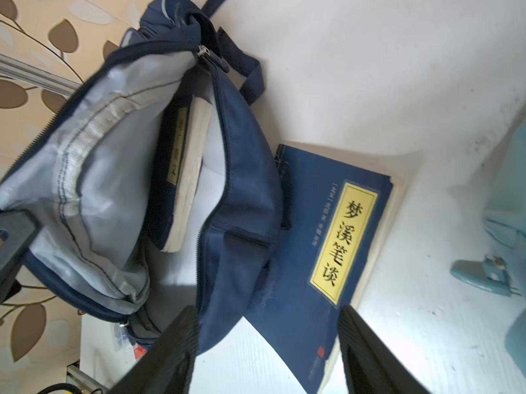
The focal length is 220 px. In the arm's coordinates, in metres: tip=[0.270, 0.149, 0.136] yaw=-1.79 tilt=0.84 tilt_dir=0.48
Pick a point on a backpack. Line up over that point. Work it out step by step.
Backpack: pixel (77, 179)
Going straight down, the gripper lands at: (343, 276)
Error right in the image ~ -0.152 m
Error up in the image ~ 0.070 m
Image right, in the arm's axes = (cos(yaw), sin(yaw)) = (cos(-1.79), sin(-1.79)) = (-0.217, -0.976)
Image up, in the arm's axes = (-sin(yaw), cos(yaw)) = (0.976, -0.217)
Move = error right * image right + error up * image up = -0.152 * (-0.217, -0.976) + 0.070 * (0.976, -0.217) = (0.101, 0.133) m
Goal = tip + move = (0.270, 0.149) + (0.101, 0.133) = (0.371, 0.282) m
Length of the move = sqrt(0.101**2 + 0.133**2) = 0.167 m
Lined up before the move (within 0.02 m)? 0.167 >= 0.02, so no
